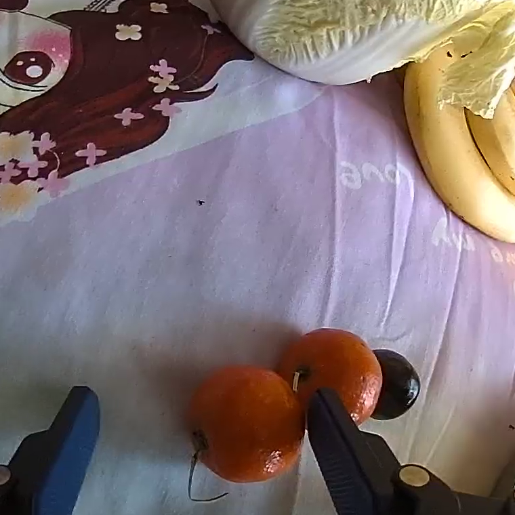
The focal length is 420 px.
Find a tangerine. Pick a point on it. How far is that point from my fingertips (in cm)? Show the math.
Where the fingertips would meet: at (199, 397), depth ~ 13.1 cm
Tangerine: at (244, 417), depth ~ 11.0 cm
Forward = object depth - fingertip depth = 11.0 - 13.1 = -2.1 cm
Right of the fingertips ~ 1.3 cm
Down from the fingertips ~ 0.0 cm
Distance = sqrt(forward**2 + right**2 + down**2) = sqrt((-2.1)**2 + 1.3**2 + 0.0**2) = 2.5 cm
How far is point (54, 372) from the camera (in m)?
0.12
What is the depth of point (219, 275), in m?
0.15
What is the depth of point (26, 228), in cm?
13.0
